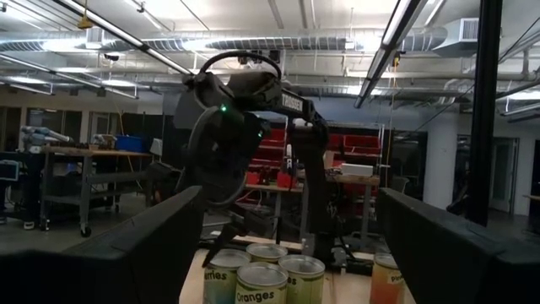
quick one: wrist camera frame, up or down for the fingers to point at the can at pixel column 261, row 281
down
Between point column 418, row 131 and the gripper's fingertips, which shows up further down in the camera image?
the gripper's fingertips
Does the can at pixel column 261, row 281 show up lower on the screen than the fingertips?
yes
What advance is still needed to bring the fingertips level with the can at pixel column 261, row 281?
roughly 0.163 metres
